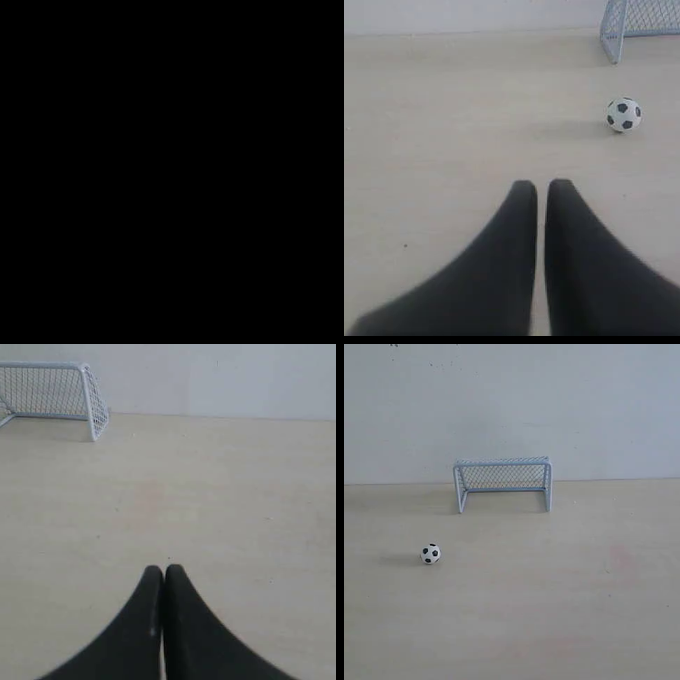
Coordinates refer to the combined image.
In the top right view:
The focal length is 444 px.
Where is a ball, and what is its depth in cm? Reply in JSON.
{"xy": [624, 113], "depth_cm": 44.0}
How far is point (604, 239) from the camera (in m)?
0.09
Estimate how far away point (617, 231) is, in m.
0.35
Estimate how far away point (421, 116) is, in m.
0.49
